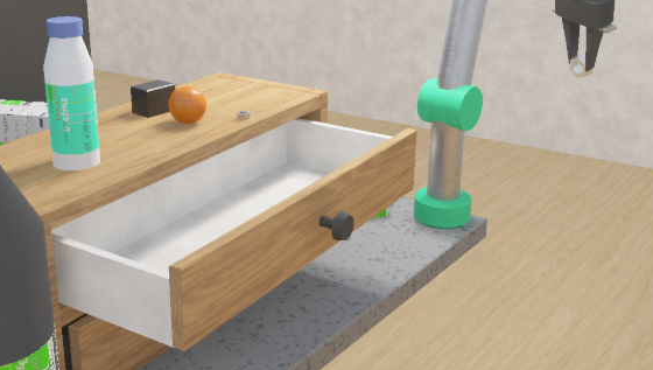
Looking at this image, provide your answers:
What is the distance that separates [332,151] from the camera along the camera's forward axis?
101.3cm

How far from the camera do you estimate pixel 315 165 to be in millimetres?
1032

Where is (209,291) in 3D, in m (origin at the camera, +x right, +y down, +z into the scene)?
(-0.091, 0.083, 0.675)

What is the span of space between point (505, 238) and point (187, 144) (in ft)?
6.318

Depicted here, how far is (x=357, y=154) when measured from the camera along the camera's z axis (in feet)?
3.271

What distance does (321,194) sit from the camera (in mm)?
799

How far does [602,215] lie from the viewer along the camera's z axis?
9.250 feet

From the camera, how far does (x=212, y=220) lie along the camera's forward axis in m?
0.890

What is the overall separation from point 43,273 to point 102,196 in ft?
0.564

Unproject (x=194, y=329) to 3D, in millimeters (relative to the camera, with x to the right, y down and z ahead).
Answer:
(-102, 112, 667)

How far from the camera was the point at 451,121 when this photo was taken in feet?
3.591

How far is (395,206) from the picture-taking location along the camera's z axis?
47.82 inches

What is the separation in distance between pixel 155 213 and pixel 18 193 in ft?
0.995

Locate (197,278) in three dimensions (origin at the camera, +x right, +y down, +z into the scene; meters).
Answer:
(-0.098, 0.071, 0.657)

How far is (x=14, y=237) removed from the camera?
53.9 centimetres
